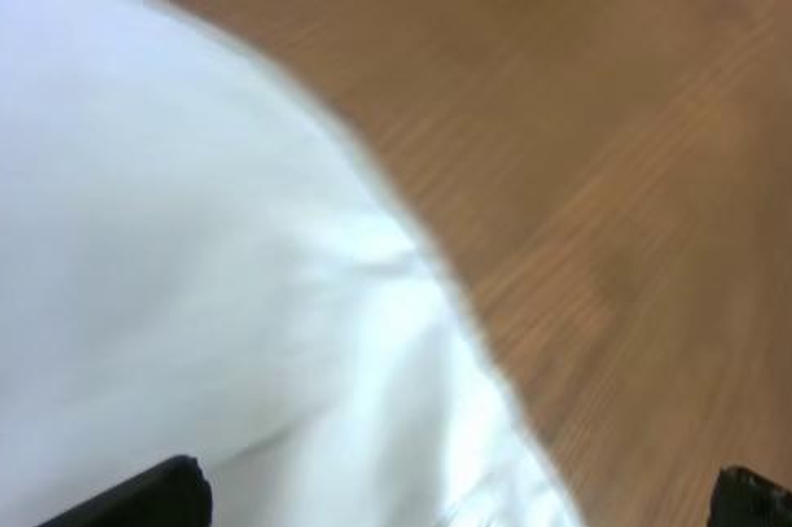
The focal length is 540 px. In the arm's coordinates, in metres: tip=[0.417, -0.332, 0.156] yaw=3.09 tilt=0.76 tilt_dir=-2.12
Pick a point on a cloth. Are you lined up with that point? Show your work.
Cloth: pixel (198, 301)
Spot straight below the gripper: (310, 433)
Gap right in the image ≈ -0.051 m
Gap up in the image ≈ 0.054 m
Image right, in the arm's axes = (cos(yaw), sin(yaw)) = (cos(3.09), sin(3.09)) = (-0.999, 0.052)
Image up, in the arm's axes = (-sin(yaw), cos(yaw)) = (-0.052, -0.999)
Move = gap right × image right + gap up × image up = -0.051 × (-0.999, 0.052) + 0.054 × (-0.052, -0.999) = (0.048, -0.057) m
Target = tip + move = (0.417, -0.332) + (0.048, -0.057) = (0.465, -0.389) m
Distance to move = √(0.048² + (-0.057)²) = 0.075 m
Lined up (within 0.02 m)? 0.075 ≥ 0.02, so no
